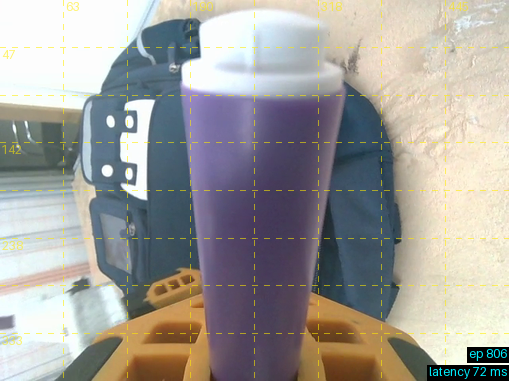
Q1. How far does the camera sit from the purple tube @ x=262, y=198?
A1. about 1.6in

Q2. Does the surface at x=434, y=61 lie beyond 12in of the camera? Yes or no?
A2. no

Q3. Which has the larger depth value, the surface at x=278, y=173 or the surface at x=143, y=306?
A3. the surface at x=143, y=306

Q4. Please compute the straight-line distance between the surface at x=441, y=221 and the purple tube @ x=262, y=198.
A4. about 8.0in

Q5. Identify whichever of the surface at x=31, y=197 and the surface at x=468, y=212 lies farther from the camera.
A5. the surface at x=31, y=197

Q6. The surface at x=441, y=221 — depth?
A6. about 8.0in

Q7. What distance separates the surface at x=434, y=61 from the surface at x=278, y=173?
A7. about 8.3in

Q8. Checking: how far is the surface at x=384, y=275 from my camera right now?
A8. about 7.9in

